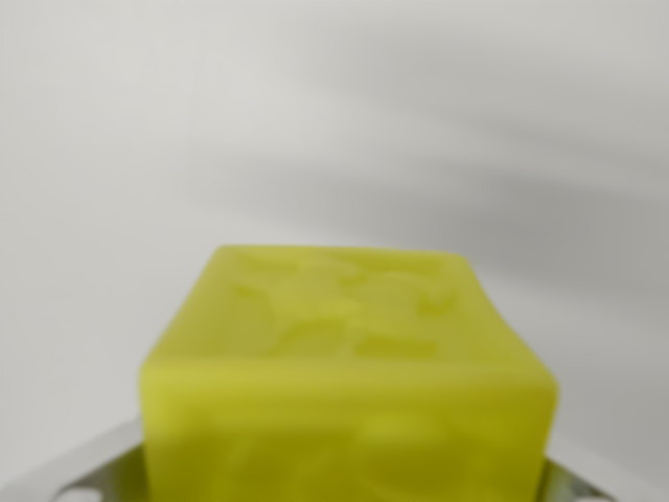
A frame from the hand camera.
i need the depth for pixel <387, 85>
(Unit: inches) 12.9 inches
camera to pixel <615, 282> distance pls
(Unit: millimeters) 360 millimeters
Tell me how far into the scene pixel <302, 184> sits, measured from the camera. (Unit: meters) 0.349 meters
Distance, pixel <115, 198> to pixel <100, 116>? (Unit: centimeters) 5.3 centimeters
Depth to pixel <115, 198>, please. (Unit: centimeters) 35.9 centimeters
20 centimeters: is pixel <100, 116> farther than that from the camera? yes
